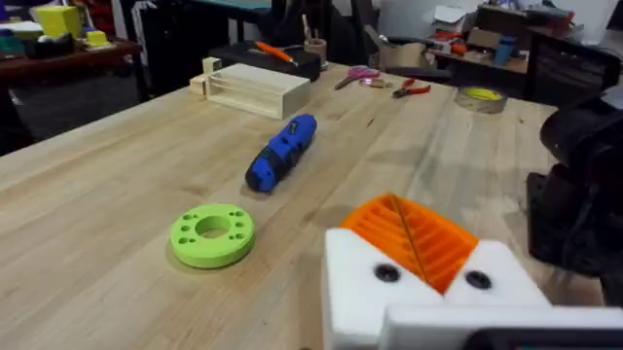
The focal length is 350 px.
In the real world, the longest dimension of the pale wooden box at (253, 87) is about 8.3 inches.
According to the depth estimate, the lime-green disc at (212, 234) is 15.8 inches from the camera.
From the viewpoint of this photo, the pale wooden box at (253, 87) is 27.8 inches away.
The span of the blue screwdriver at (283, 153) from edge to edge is 2.1 inches.
